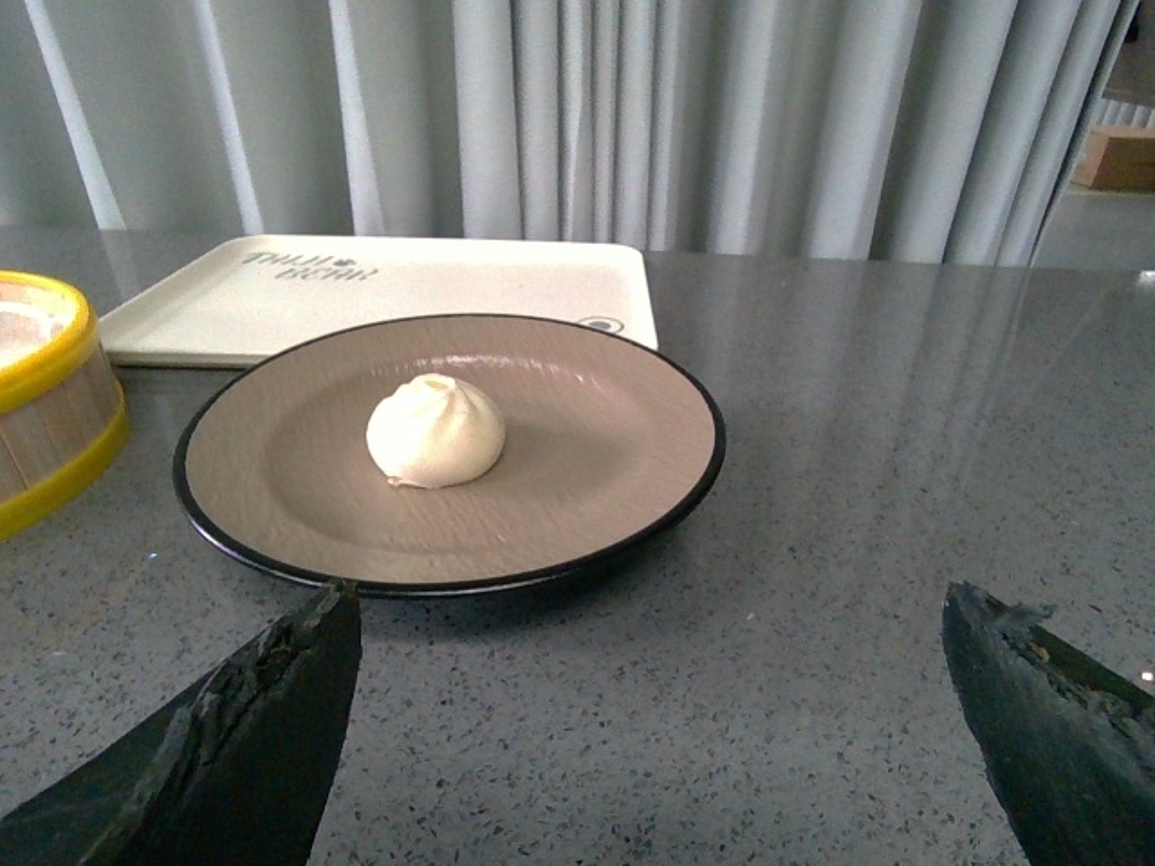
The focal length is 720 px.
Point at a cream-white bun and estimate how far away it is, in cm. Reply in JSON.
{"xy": [435, 433], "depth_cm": 28.7}
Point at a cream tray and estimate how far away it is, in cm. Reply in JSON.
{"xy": [363, 289], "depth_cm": 58.3}
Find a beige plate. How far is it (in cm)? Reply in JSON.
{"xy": [598, 414], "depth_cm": 34.7}
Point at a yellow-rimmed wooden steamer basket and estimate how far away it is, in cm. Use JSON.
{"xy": [46, 406], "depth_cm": 31.2}
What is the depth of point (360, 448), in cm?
32.2
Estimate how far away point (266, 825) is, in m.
0.07
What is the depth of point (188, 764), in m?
0.07
